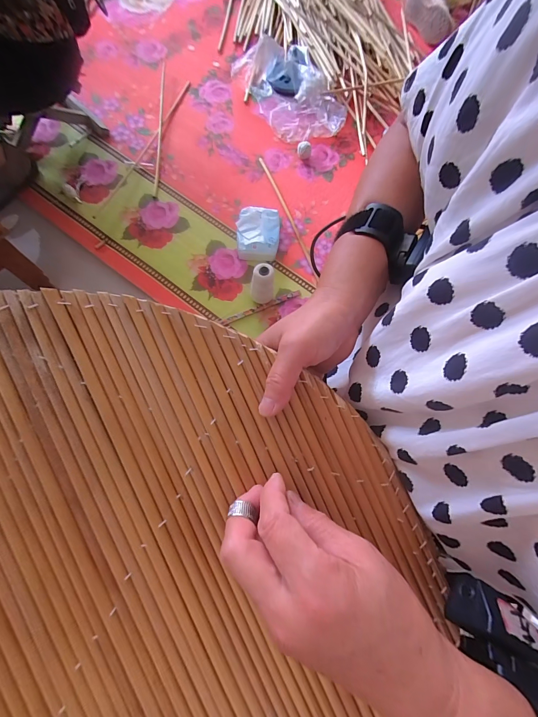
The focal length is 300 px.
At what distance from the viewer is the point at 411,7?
41.43 inches

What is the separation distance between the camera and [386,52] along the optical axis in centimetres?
97.9

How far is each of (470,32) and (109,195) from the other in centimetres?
89.6

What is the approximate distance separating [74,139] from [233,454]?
1131 millimetres

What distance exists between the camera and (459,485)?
20.7 cm

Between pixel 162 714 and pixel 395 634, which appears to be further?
pixel 162 714

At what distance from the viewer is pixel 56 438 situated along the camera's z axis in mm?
195

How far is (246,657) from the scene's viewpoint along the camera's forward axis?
0.204 m

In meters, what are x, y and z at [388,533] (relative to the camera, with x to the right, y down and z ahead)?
(0.093, 0.137, 0.238)

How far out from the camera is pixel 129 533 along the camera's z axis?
197mm

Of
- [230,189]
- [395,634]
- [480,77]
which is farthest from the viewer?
[230,189]

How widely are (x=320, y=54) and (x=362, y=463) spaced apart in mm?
1255

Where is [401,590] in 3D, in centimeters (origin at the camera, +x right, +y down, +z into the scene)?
(7.1, 12.4, 16.2)

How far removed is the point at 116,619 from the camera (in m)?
0.188

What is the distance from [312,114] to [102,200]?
0.671 metres

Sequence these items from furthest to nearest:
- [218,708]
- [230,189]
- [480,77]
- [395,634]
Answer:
1. [230,189]
2. [218,708]
3. [480,77]
4. [395,634]

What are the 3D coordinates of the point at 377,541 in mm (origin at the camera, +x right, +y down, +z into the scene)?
(84, 141, 234)

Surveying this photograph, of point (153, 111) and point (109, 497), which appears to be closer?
point (109, 497)

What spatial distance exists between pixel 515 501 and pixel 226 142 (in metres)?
1.074

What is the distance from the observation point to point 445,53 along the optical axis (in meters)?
0.221

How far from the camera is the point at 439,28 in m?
1.095

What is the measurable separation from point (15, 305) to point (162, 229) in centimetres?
69.9
